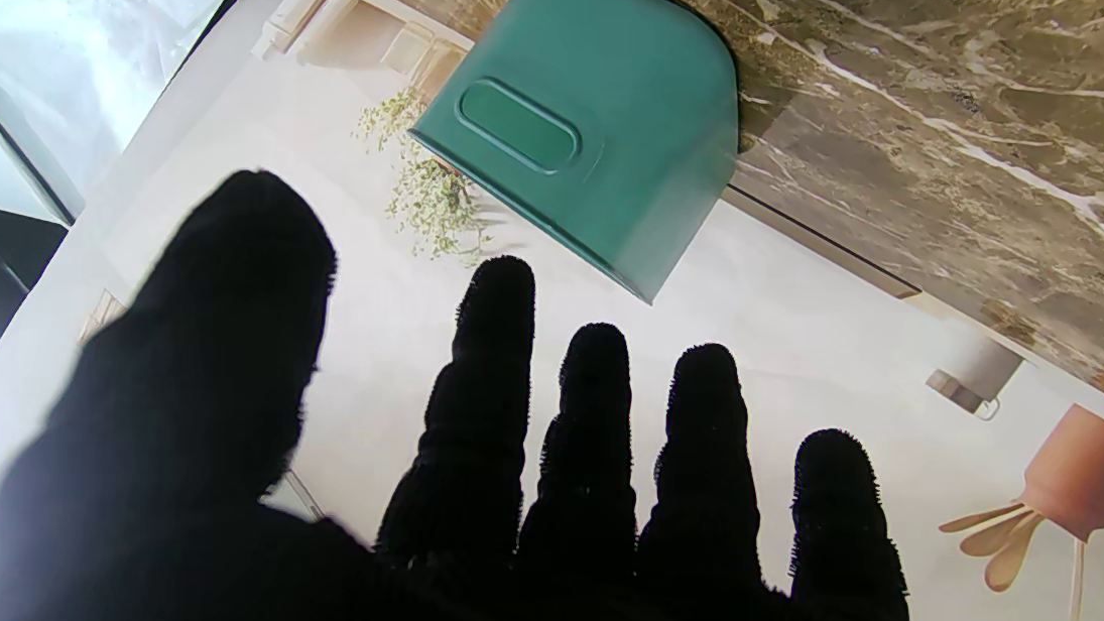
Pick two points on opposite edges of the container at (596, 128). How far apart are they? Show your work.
Physical span ≈ 14.8 cm
Opposite edges: (527, 220), (681, 2)
Apparent span = √((681 - 527)² + (220 - 2)²) = 267 px
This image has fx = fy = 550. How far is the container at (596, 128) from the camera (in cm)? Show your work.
Depth = focal length · physical span / apparent span = 550 · 14.8 / 267 = 30.5 cm
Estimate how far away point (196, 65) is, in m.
1.041
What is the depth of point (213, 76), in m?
1.014
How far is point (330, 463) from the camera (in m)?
0.779
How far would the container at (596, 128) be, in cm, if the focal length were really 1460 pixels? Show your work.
Depth = focal length · physical span / apparent span = 1460 · 14.8 / 267 = 80.9 cm
